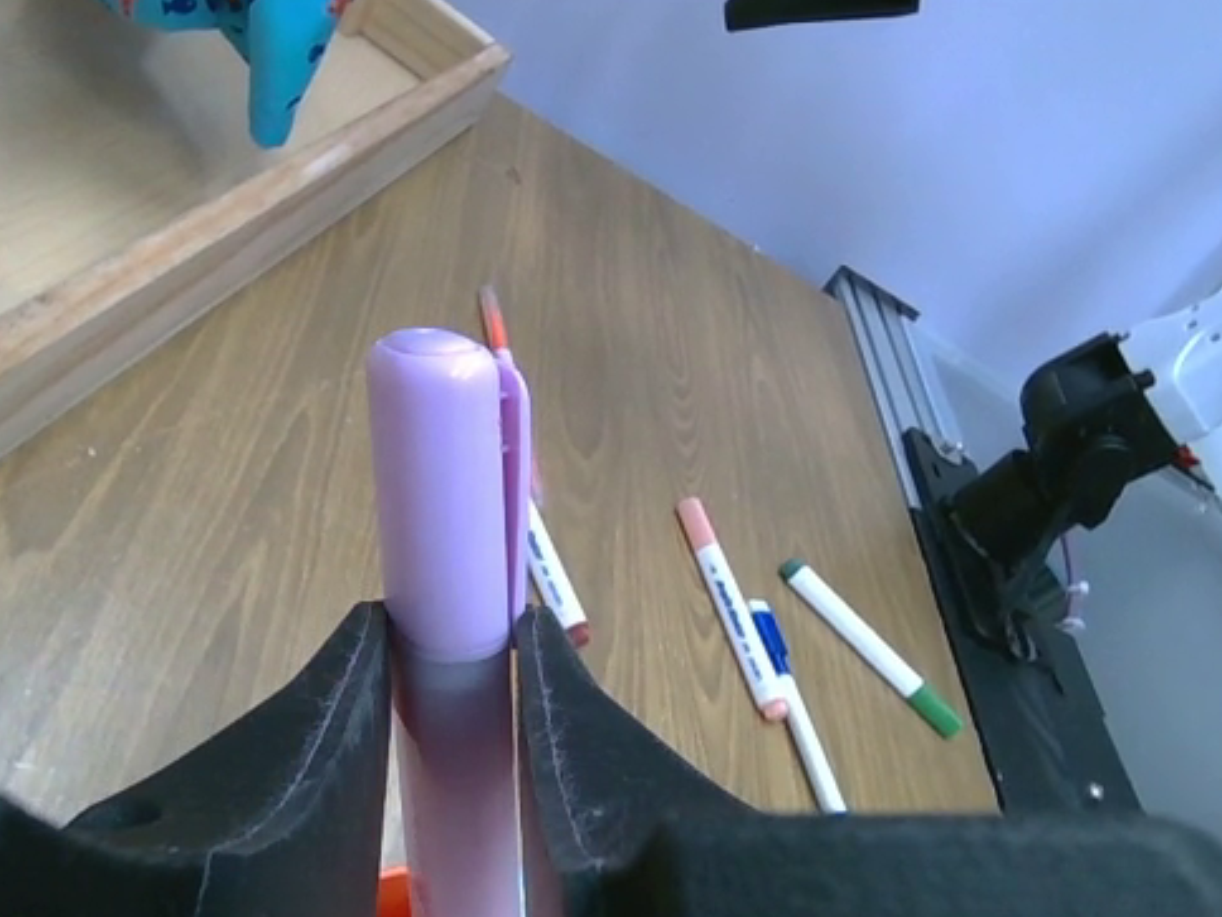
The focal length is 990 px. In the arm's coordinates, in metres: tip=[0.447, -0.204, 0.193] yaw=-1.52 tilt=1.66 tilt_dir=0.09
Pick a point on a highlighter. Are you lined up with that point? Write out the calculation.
Highlighter: pixel (450, 539)
Spot straight below the gripper: (456, 624)
Error right in the picture ≈ -0.011 m
Error up in the picture ≈ -0.007 m (measured parallel to the ground, though from here the point appears above the landing spot)
Picture right, in the arm's axes = (cos(yaw), sin(yaw)) = (cos(-1.52), sin(-1.52)) = (0.051, -0.999)
Picture up, in the arm's axes = (-sin(yaw), cos(yaw)) = (0.999, 0.051)
Move = error right × picture right + error up × picture up = -0.011 × (0.051, -0.999) + (-0.007) × (0.999, 0.051) = (-0.008, 0.011) m
Target = tip + move = (0.447, -0.204) + (-0.008, 0.011) = (0.439, -0.193) m
Length of the move = √((-0.008)² + 0.011²) = 0.014 m
Lined up (within 0.02 m)? 0.014 < 0.02, so yes
